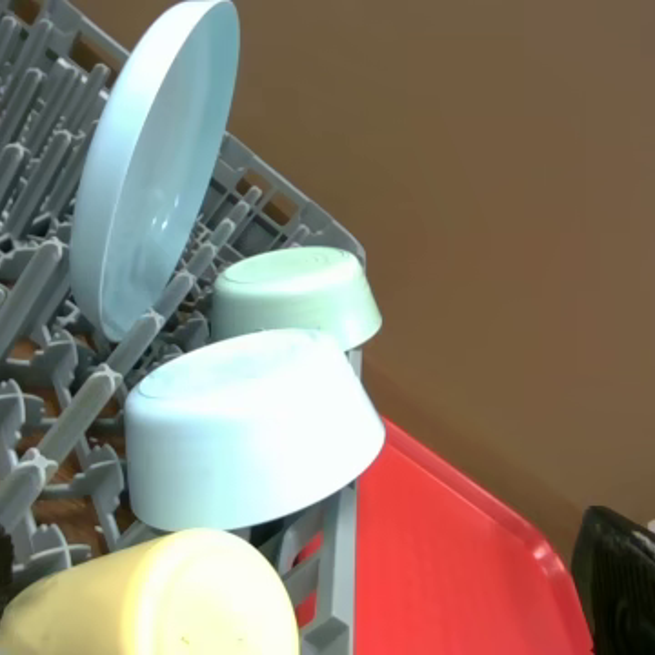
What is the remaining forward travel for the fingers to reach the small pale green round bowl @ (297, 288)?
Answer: around 259 millimetres
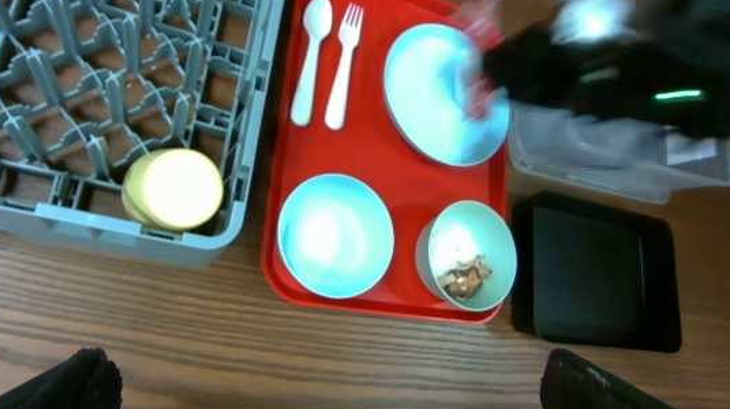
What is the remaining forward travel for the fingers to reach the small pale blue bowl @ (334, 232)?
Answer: around 341 millimetres
